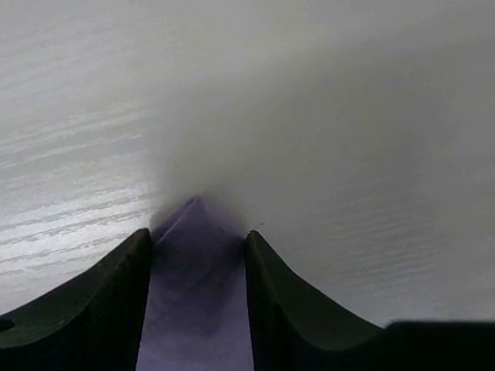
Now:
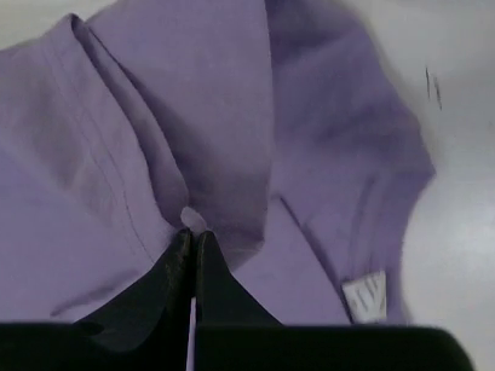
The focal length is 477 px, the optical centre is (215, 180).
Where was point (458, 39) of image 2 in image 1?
out of view
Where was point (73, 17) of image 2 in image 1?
out of view
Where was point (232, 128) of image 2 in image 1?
out of view
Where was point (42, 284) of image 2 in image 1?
out of view
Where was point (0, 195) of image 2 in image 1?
out of view
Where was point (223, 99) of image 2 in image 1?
out of view
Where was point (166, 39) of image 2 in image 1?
out of view
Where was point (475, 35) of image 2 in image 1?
out of view
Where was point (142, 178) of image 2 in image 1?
out of view
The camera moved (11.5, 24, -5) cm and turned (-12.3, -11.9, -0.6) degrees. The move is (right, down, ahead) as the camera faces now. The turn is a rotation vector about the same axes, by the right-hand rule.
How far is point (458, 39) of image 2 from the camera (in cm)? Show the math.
In image 1: out of view, so can't triangulate
Estimated depth ≈ 21.4 cm
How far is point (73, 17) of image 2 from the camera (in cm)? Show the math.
In image 1: out of view, so can't triangulate
Estimated depth ≈ 24.4 cm
